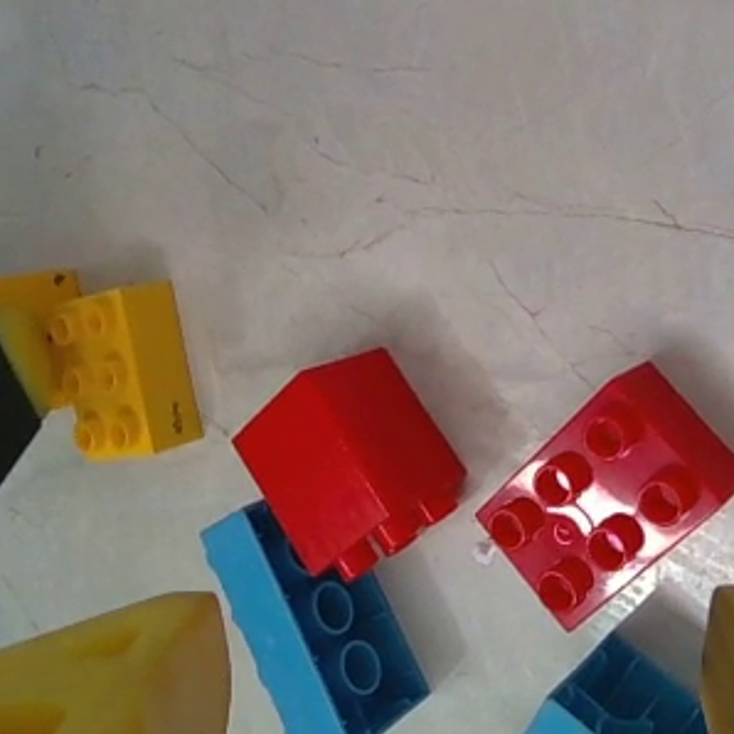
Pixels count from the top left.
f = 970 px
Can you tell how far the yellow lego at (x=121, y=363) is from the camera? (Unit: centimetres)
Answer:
Around 27.2 centimetres
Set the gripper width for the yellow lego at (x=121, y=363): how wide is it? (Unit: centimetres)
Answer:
Around 3.8 centimetres
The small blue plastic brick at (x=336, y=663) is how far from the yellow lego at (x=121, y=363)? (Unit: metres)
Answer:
Around 0.102 metres
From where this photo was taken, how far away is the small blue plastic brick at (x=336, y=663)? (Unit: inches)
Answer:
Around 9.3 inches
